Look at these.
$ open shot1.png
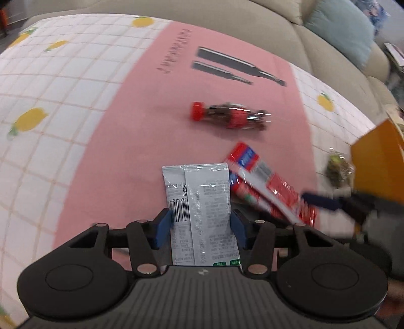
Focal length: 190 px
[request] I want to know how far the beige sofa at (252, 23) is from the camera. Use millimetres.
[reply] 423 mm
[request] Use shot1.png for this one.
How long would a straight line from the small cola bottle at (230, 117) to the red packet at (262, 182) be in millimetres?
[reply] 80 mm
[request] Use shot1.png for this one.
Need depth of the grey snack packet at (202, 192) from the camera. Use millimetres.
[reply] 154 mm
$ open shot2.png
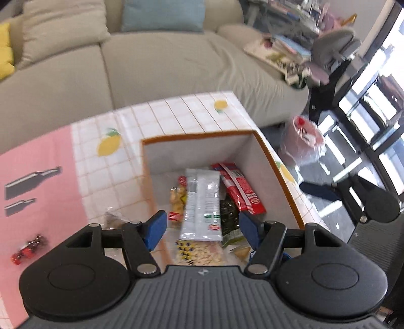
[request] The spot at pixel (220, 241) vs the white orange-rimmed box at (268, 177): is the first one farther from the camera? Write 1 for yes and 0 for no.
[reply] 0
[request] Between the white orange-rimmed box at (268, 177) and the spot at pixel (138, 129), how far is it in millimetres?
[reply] 307 mm
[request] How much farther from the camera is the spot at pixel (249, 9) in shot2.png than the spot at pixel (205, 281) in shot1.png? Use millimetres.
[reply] 968 mm
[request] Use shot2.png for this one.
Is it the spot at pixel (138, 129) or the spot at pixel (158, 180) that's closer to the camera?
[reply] the spot at pixel (158, 180)
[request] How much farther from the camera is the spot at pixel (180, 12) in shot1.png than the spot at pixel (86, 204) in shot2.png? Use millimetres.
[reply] 50 mm
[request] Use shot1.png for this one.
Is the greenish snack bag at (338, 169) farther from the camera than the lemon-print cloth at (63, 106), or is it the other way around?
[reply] the greenish snack bag
